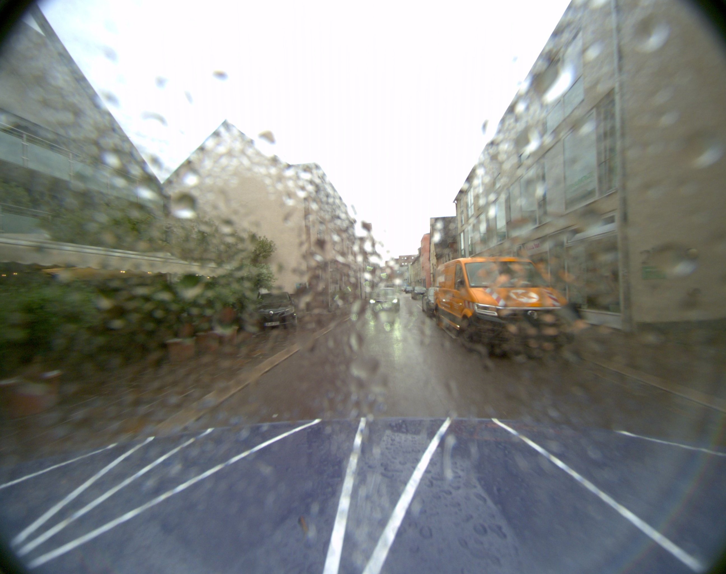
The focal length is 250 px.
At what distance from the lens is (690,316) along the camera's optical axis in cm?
597

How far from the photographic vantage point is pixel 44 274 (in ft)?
11.9

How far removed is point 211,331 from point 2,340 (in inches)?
210

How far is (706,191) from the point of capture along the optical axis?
5.90 meters

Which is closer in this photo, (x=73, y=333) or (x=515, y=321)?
(x=73, y=333)

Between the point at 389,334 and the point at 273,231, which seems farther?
the point at 273,231

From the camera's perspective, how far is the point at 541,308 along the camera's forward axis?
5062mm

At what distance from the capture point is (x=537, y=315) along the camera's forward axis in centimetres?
495

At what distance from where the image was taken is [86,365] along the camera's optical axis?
6192 millimetres

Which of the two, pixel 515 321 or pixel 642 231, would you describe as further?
pixel 642 231

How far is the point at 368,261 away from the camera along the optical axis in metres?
36.9

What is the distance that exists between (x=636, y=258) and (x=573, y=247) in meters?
2.29

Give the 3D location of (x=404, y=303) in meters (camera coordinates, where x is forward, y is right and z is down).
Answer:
(23.86, 3.73, 1.30)

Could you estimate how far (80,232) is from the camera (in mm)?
8828

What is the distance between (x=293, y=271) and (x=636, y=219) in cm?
1309

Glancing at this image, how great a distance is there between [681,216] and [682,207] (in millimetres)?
219

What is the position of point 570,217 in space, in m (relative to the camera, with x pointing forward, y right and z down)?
(8.33, 6.75, -2.37)

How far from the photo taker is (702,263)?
593cm

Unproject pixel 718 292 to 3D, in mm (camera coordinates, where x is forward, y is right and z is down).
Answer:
(5896, 8194, 57)

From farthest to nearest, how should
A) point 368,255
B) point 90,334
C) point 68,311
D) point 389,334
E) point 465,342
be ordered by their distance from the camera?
point 368,255
point 389,334
point 465,342
point 90,334
point 68,311

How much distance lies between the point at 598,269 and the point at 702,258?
71.3 inches

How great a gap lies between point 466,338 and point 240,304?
5.95m

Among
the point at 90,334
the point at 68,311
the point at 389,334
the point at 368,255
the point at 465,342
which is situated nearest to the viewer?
the point at 68,311
